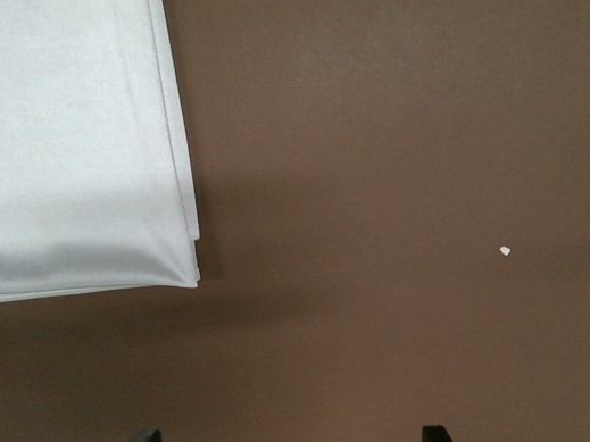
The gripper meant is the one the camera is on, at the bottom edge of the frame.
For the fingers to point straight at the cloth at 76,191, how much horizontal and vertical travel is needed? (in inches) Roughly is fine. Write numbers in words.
left by eight inches, then up by four inches
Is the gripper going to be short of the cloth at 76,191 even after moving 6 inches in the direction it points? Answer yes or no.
yes
